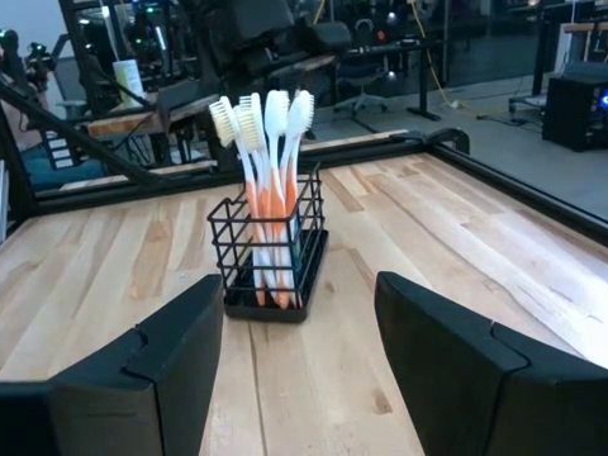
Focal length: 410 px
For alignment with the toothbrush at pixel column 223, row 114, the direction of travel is left.
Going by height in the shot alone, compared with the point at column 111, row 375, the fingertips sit higher.
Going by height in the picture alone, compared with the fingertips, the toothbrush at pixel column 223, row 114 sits higher.
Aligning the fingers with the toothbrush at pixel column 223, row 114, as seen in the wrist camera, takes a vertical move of 1 in up.
